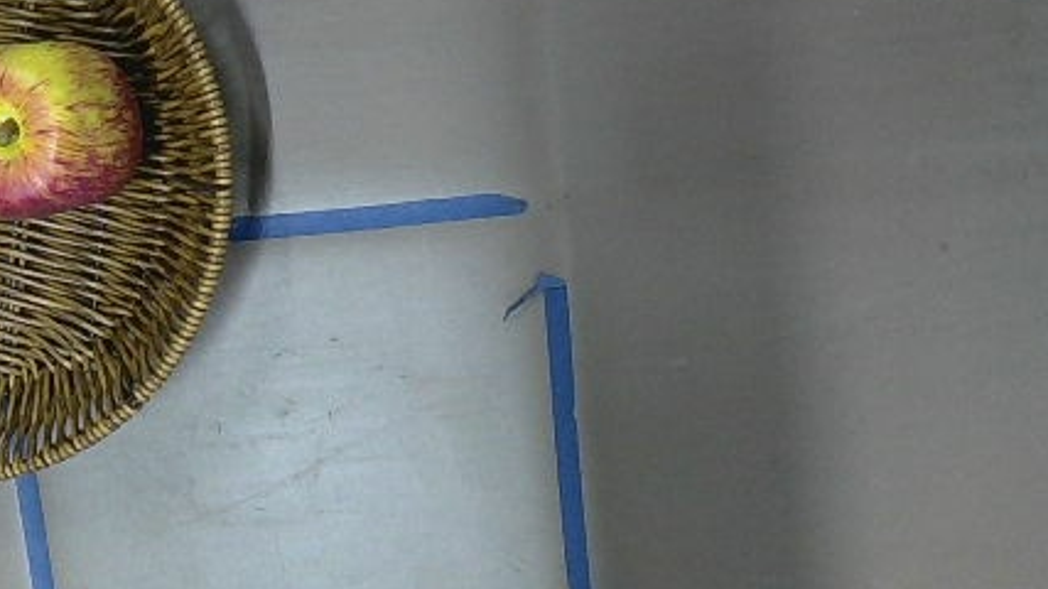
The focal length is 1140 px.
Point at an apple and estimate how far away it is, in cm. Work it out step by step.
Pixel: (35, 121)
Edges: (35, 42), (35, 217)
Size in the image = 217 - 42 = 175 px
Physical size ~ 6.1 cm
Distance = focal length * physical size / size in the image = 1140 * 6.1 / 175 = 39.7 cm
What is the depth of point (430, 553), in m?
0.491
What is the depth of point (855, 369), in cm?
47.0
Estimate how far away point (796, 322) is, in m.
0.467
